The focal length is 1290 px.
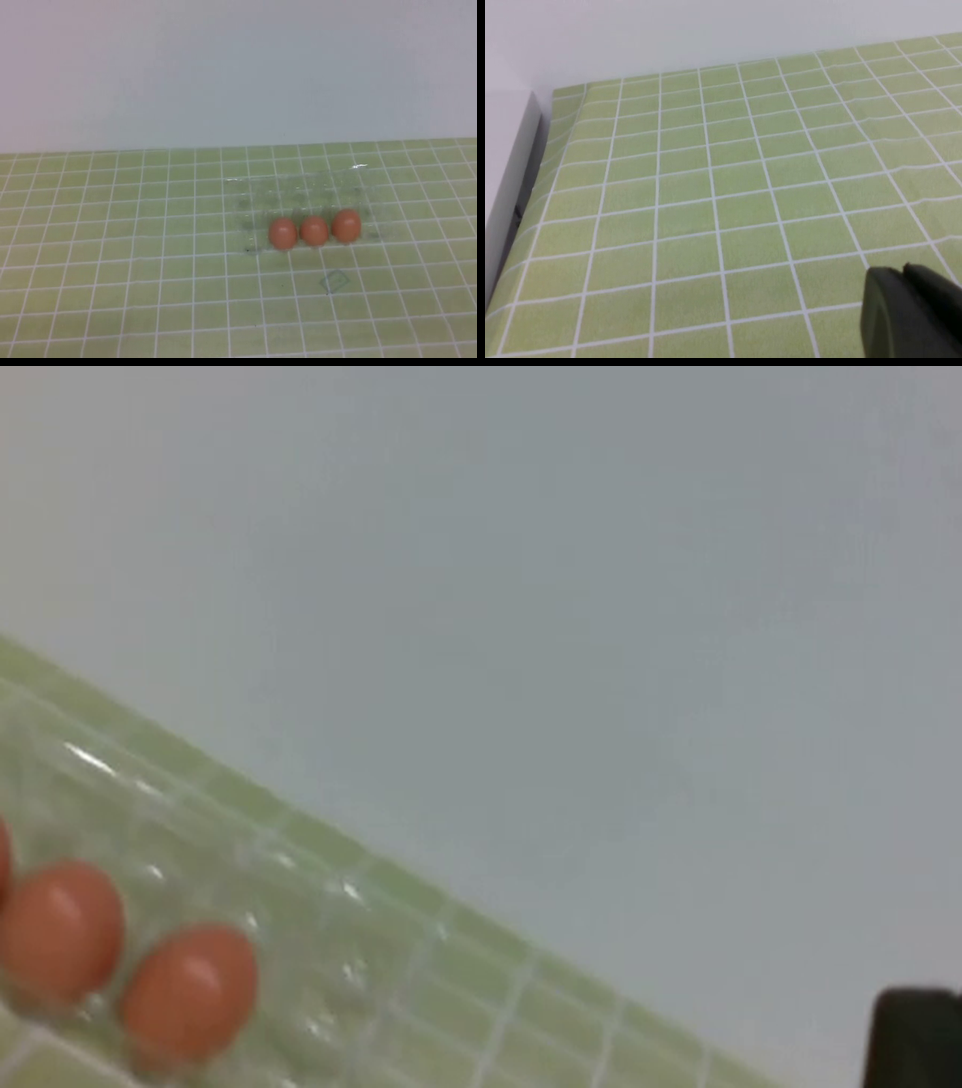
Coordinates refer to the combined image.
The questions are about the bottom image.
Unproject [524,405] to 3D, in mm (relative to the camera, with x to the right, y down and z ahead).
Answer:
(20, -144, 583)

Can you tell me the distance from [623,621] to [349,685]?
142mm

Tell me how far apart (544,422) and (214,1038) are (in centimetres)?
30.5

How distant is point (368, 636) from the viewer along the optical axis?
63.6 centimetres

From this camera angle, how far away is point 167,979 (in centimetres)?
43.5

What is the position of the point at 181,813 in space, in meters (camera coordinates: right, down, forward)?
(-0.136, 0.039, 0.583)

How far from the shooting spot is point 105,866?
20.76 inches

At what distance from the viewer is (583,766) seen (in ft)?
2.053

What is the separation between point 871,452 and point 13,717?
392mm

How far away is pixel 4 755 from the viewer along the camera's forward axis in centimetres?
56.0

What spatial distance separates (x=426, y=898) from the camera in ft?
2.024

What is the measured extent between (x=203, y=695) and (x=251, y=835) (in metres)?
0.108

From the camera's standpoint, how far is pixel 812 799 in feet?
1.978

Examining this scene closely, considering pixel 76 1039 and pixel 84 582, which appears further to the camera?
pixel 84 582

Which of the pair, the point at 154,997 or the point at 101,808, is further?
the point at 101,808

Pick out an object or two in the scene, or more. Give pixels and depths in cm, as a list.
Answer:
- eggs (60,929): 41.5 cm
- tray (307,898): 57.3 cm

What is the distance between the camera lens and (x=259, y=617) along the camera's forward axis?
650 mm

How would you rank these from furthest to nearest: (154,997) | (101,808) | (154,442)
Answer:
(154,442) > (101,808) > (154,997)
